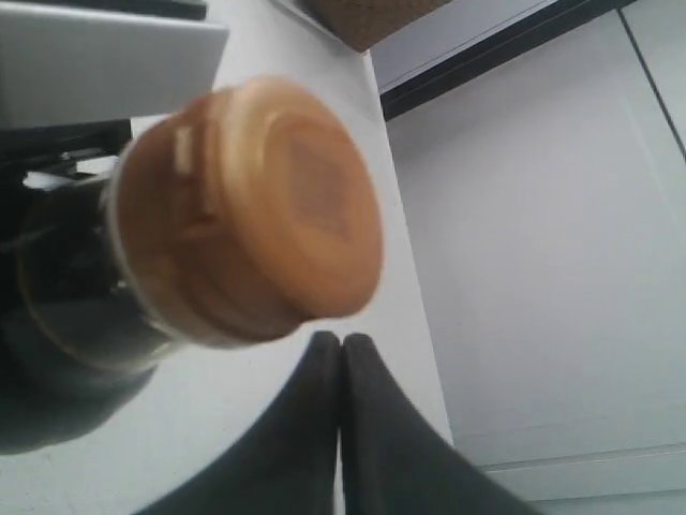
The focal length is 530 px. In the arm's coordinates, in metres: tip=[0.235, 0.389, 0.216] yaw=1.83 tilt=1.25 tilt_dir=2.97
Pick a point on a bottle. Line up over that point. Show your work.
Bottle: at (229, 233)
Spot straight below the gripper: left of the image
Gap right in the image ≈ -0.057 m, after correcting for the viewing angle (in raw pixels, the point is right of the landing spot)
Gap up in the image ≈ -0.007 m
Image right, in the arm's axes = (cos(yaw), sin(yaw)) = (cos(1.83), sin(1.83)) = (-0.256, 0.967)
Image up, in the arm's axes = (-sin(yaw), cos(yaw)) = (-0.967, -0.256)
Move = gap right · image right + gap up · image up = -0.057 · (-0.256, 0.967) + (-0.007) · (-0.967, -0.256) = (0.021, -0.053) m
New position = tip + move = (0.235, 0.389) + (0.021, -0.053) = (0.256, 0.336) m
Distance to move = √(0.021² + (-0.053)²) = 0.057 m
Lined up before the move (within 0.02 m)? 0.057 ≥ 0.02, so no
